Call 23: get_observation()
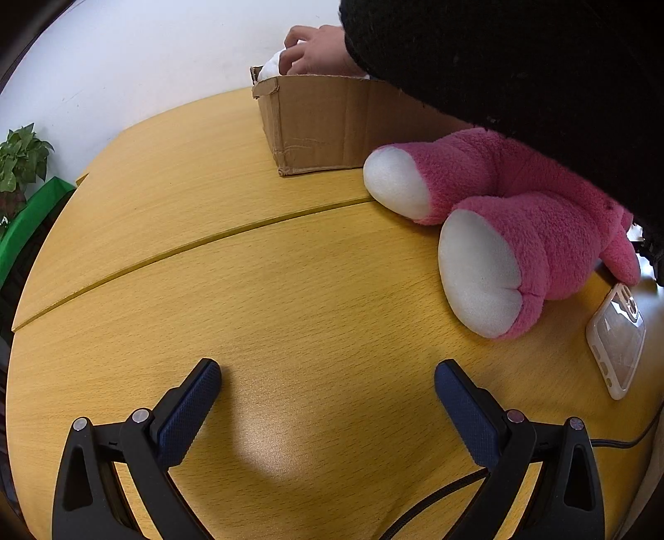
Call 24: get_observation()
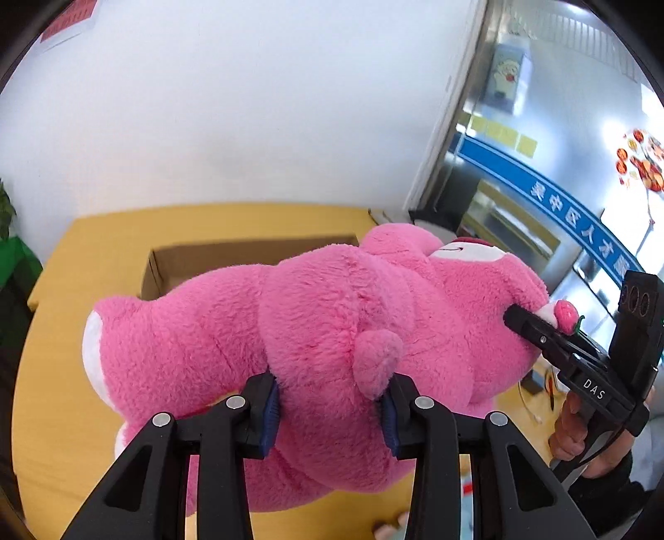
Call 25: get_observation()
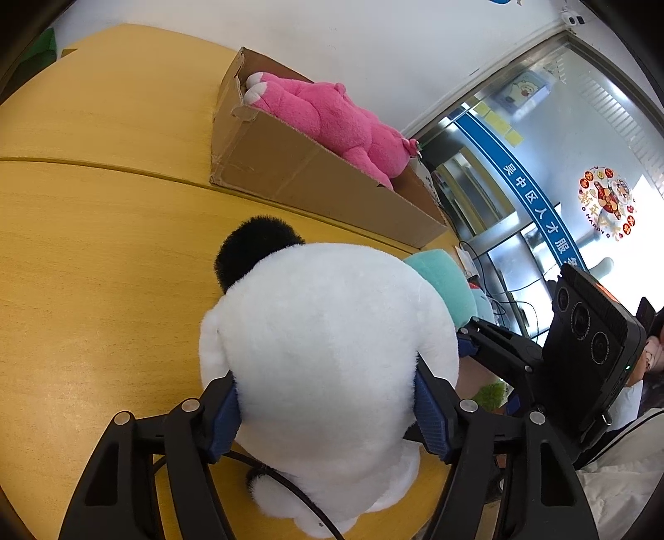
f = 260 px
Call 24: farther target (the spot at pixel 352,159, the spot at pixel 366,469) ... The spot at pixel 352,159
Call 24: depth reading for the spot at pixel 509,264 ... 0.146 m
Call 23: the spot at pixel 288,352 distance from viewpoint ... 0.122 m
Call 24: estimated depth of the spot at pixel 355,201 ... 0.967 m
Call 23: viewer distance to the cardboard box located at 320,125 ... 0.181 m
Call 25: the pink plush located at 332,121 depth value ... 0.361 m
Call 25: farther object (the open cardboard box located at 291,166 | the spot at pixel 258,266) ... The open cardboard box located at 291,166
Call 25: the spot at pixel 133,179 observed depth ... 0.164 m
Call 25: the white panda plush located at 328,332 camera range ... 0.087 m
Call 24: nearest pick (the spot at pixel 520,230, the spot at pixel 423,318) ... The spot at pixel 423,318
